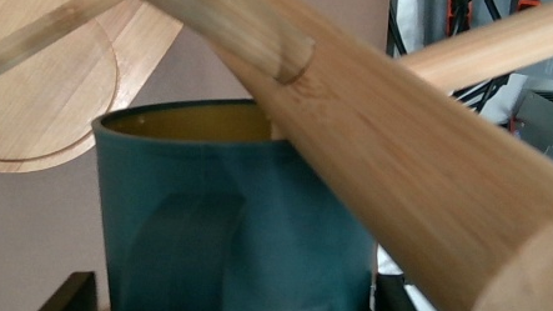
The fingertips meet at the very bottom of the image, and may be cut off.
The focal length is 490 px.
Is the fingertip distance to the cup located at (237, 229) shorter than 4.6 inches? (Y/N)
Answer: Y
